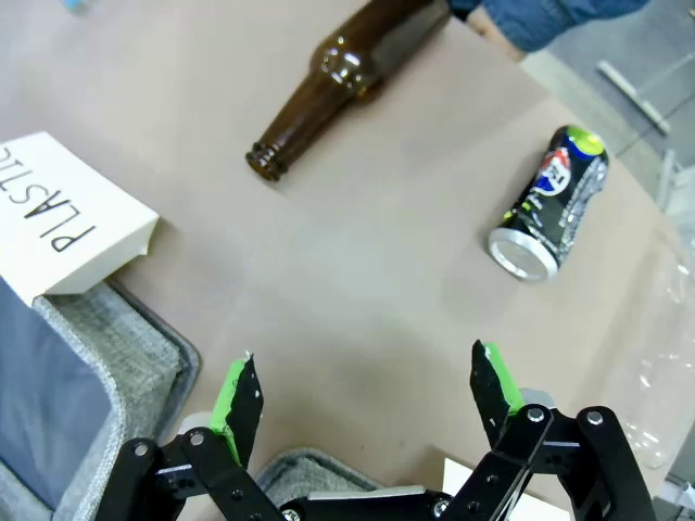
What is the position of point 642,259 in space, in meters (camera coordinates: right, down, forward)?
(0.223, -0.009, 0.232)

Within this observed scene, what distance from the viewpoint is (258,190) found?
9.23 inches

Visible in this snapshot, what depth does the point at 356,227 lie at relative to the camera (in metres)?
0.238

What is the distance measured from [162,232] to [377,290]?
137mm

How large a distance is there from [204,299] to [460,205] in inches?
6.66

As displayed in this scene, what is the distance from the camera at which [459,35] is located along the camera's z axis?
25.6cm

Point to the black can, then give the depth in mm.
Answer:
(548, 207), 205 mm

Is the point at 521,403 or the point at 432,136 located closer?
the point at 521,403

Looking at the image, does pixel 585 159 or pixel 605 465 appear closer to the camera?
pixel 605 465

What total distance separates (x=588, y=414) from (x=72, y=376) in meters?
0.285

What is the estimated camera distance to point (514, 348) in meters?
0.232

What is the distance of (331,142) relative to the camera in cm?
24.2

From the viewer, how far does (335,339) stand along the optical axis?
0.738 ft

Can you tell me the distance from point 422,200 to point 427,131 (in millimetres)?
49

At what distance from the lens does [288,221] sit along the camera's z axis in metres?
0.233

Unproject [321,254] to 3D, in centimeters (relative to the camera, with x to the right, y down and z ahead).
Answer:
(-1.1, -1.1, 23.2)

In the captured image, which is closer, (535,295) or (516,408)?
(516,408)

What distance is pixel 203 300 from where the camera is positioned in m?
0.225
